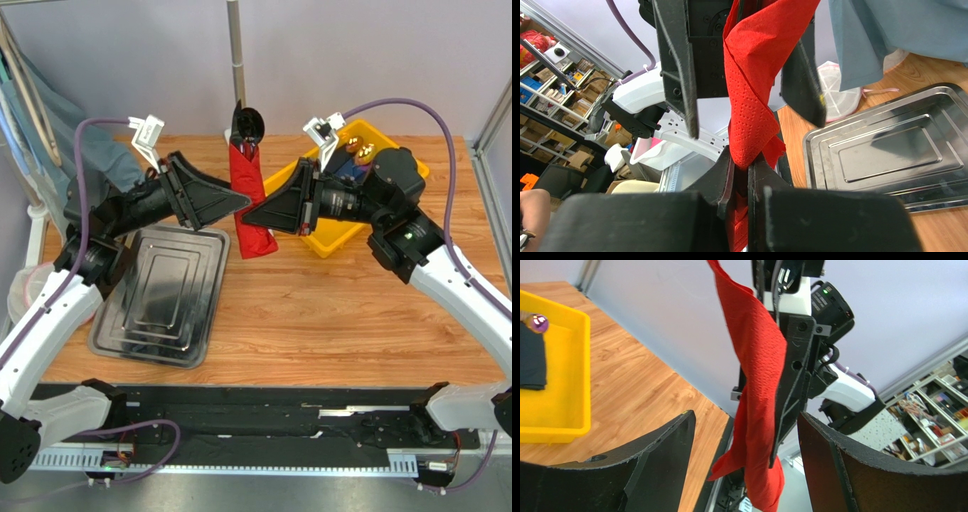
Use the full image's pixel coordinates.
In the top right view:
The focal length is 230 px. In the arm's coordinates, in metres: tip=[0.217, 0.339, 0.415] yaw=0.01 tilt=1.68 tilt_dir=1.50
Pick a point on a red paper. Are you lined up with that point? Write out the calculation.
Red paper: pixel (757, 79)
Spot straight below the gripper: (740, 150)
Offset right in the picture ≈ 0.040 m
Offset up in the picture ≈ -0.004 m
Picture right, in the arm's axes = (cos(yaw), sin(yaw)) = (cos(0.01), sin(0.01)) = (1.000, 0.010)
Picture up, in the arm's axes = (-sin(yaw), cos(yaw)) = (-0.010, 1.000)
Move = offset right · picture right + offset up · picture up = 0.040 · (1.000, 0.010) + (-0.004) · (-0.010, 1.000) = (0.040, -0.004) m
Goal = tip + move = (0.217, 0.339) + (0.040, -0.004) = (0.257, 0.335) m
Distance to move = √(0.040² + (-0.004)²) = 0.040 m
Lined up (within 0.02 m)? 0.040 ≥ 0.02, so no
